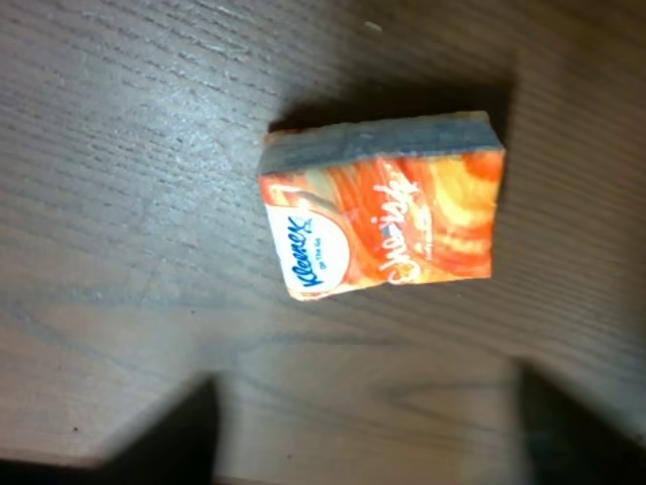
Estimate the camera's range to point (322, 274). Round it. 6 inches
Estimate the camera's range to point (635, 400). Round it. 10 inches
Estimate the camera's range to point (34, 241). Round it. 7 inches
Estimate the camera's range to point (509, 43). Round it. 5 inches
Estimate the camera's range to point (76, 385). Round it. 9 inches
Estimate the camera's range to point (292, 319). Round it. 8 inches
